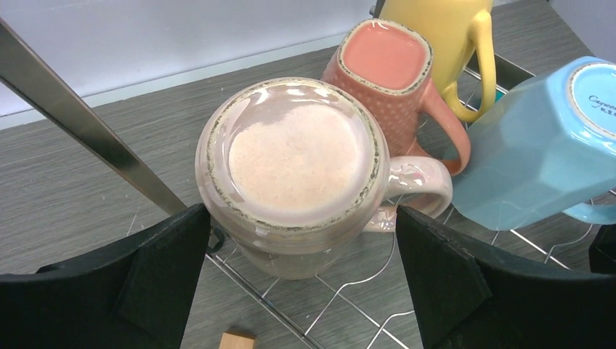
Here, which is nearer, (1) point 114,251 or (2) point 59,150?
(1) point 114,251

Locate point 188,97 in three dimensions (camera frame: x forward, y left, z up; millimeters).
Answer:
(341, 130, 87)

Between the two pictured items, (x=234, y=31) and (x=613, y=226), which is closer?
(x=613, y=226)

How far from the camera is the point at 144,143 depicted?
31.8cm

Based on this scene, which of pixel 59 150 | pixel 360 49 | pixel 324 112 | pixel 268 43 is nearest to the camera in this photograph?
pixel 324 112

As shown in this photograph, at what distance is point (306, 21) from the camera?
0.364 metres

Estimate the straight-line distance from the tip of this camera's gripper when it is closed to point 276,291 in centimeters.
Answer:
14.4

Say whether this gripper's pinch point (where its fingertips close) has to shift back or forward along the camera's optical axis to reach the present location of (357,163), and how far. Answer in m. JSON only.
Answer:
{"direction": "back", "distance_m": 0.032}

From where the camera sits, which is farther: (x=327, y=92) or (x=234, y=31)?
(x=234, y=31)

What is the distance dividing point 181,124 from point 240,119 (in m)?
0.233

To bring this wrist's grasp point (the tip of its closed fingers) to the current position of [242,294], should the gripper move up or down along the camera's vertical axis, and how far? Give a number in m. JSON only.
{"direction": "down", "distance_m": 0.082}

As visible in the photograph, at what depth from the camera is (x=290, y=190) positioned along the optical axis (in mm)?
112

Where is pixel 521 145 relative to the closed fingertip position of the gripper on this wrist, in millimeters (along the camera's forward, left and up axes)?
(21, -120, 35)

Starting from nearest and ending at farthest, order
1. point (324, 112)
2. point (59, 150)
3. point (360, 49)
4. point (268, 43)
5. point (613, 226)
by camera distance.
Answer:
point (324, 112) < point (360, 49) < point (613, 226) < point (59, 150) < point (268, 43)

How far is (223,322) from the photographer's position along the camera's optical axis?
256 millimetres

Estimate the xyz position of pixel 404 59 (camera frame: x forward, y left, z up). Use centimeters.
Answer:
(16.9, -5.2, 6.3)

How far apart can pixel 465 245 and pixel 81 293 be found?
0.100 m

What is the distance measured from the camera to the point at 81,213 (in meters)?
0.288

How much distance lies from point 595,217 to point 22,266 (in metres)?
0.460

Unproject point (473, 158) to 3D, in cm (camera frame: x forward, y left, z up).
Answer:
(20.7, -11.0, 1.2)

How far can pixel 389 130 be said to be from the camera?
183mm

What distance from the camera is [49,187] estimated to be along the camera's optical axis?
0.298 m

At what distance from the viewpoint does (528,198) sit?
188mm

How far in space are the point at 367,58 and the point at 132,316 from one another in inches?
6.05

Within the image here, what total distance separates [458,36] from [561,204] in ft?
0.398

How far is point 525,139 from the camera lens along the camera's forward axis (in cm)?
16.8

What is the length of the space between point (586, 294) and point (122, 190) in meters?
0.333
